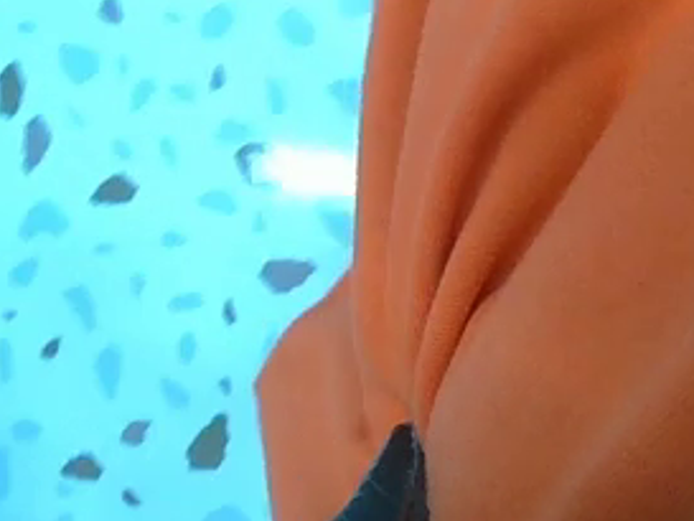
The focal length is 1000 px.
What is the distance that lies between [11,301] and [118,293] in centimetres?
5.0

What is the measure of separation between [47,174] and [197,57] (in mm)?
78

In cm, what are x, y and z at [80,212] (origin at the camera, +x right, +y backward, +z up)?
(-9.9, -39.4, 1.7)

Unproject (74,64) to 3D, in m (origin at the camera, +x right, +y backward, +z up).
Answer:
(-0.099, -0.393, 0.072)

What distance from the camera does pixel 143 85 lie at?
38.0 cm

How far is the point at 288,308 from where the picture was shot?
0.36 metres

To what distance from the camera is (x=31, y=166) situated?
403 mm

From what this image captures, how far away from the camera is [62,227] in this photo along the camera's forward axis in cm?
39.8

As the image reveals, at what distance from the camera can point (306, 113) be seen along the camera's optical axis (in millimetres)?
353

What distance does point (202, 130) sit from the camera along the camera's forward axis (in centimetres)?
37.1

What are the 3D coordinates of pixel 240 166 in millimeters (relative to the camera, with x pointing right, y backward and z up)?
(-36, -364, 33)

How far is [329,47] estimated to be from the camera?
34.8cm

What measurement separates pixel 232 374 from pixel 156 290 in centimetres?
4.3

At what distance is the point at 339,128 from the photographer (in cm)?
34.8

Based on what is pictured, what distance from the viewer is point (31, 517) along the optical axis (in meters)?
0.41
